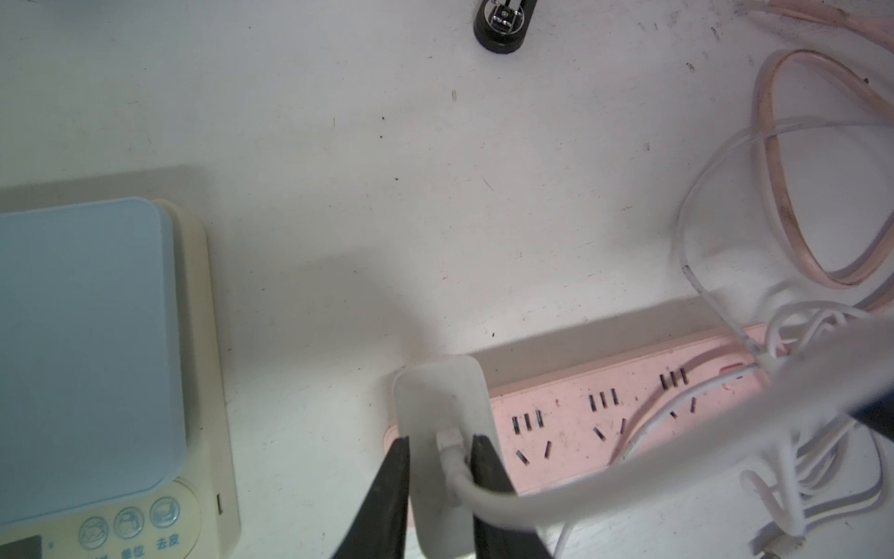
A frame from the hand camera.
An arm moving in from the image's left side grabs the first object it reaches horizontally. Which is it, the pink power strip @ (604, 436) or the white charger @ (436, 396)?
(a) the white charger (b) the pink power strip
a
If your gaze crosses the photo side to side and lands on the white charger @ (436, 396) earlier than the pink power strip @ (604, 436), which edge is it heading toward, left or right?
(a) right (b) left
a
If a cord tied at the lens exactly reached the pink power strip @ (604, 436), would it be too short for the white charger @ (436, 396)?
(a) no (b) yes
a
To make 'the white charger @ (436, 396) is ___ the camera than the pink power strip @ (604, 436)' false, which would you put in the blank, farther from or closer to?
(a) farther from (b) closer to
a
